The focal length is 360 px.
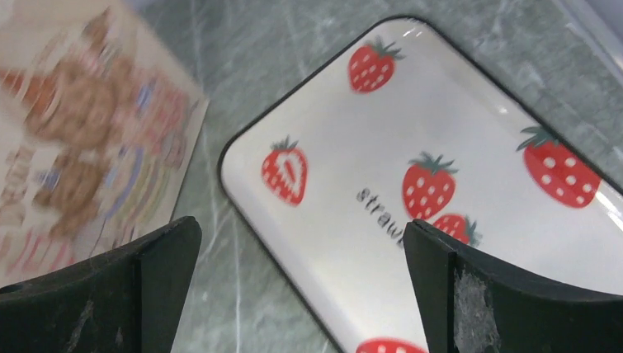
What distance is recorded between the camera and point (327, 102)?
368mm

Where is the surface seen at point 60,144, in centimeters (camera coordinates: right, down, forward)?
(-16.5, -2.1, 23.5)

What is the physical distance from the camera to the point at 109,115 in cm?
26.4

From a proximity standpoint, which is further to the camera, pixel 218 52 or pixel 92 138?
pixel 218 52

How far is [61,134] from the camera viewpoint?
9.23 inches

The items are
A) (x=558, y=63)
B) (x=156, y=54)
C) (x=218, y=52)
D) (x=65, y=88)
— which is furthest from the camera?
(x=218, y=52)

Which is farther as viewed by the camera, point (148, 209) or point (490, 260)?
point (148, 209)

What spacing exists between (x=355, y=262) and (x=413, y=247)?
0.638 ft

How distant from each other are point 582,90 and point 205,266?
39.4cm

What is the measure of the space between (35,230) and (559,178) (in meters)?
0.41

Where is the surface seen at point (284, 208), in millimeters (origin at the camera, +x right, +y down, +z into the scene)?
(-26, 31, 347)

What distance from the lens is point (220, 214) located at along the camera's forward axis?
36.0 cm

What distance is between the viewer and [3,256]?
0.22 metres

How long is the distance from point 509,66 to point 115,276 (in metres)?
0.38

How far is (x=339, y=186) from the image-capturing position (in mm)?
343

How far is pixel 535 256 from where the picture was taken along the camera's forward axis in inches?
11.78

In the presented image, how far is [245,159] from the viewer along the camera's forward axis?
1.200 feet

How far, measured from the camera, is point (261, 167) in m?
0.36

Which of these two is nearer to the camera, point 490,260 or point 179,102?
point 490,260

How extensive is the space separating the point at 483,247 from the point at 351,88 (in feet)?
0.64

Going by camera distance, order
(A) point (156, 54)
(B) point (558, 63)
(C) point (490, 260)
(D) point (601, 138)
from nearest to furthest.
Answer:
(C) point (490, 260), (A) point (156, 54), (D) point (601, 138), (B) point (558, 63)

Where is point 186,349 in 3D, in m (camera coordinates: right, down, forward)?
(-0.118, 0.162, 0.332)

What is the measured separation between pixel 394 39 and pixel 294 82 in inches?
4.47
